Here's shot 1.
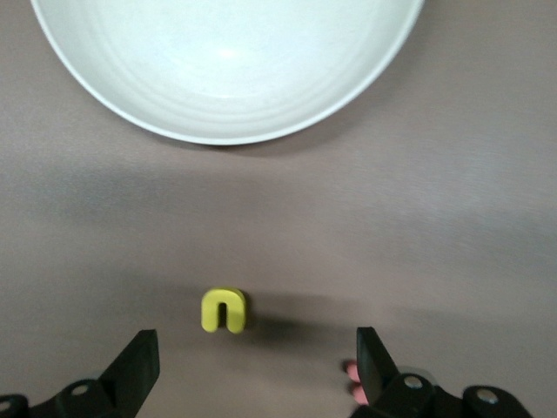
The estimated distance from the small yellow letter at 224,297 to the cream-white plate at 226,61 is 13 cm.
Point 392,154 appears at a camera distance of 19 cm.
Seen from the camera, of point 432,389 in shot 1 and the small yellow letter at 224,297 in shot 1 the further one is the small yellow letter at 224,297 in shot 1.
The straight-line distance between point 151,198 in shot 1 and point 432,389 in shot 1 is 17 cm.
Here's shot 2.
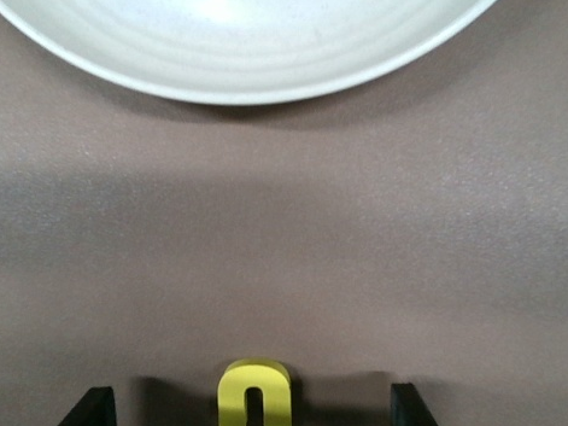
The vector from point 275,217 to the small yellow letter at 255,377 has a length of 5 cm.
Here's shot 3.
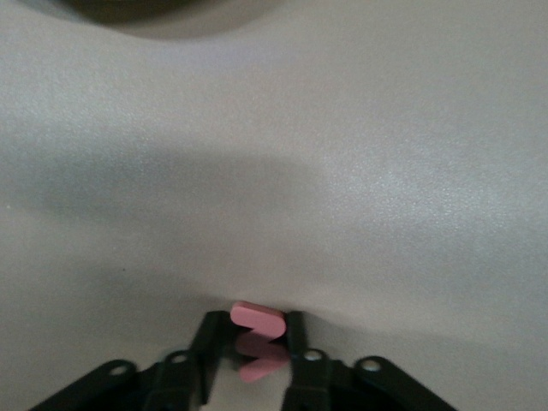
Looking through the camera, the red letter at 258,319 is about 15 cm away.
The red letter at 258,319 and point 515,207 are 13 cm apart.
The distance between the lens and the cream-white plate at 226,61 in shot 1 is 19 cm.
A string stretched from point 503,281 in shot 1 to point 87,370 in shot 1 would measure 25 cm.
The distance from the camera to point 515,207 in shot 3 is 15 cm.
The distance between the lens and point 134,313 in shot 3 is 16 cm.
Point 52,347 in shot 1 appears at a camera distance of 20 cm.
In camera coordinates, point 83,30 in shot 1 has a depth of 18 cm.
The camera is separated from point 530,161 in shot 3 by 15 cm.
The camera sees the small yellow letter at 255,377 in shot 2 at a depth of 15 cm.
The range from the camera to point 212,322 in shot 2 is 16 cm.
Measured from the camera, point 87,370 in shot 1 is 20 cm away.
